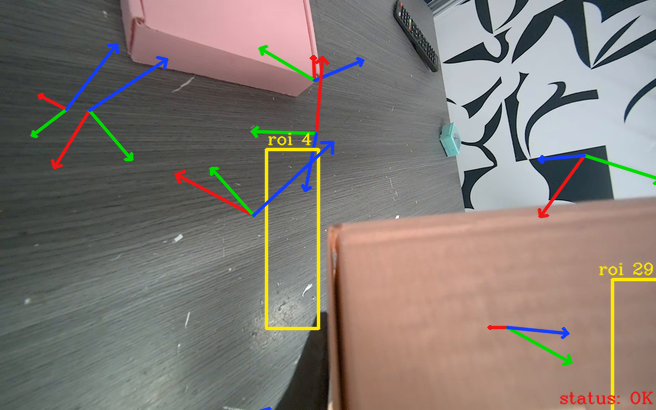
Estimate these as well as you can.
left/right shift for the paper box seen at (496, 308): right by 3.9 cm
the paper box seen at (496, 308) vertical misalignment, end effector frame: up by 4.0 cm
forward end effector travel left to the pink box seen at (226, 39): 14.8 cm
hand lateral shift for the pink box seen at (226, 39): left by 8.2 cm
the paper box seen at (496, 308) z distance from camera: 5.5 cm
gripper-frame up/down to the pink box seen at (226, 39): up by 10.9 cm
